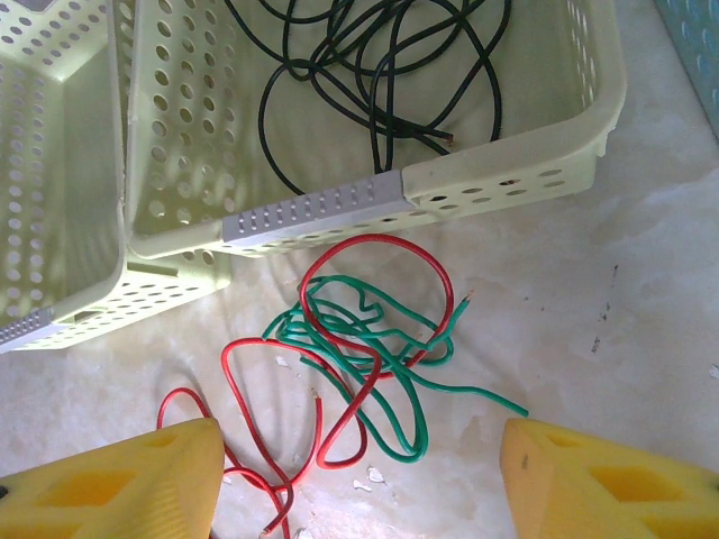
depth at pixel (629, 339): 18 centimeters
which nearer pixel (564, 460) vs pixel (329, 262): pixel (564, 460)
nearer item, pixel (570, 353) vs pixel (261, 122): pixel (570, 353)
estimated depth of pixel (280, 112): 28 centimeters
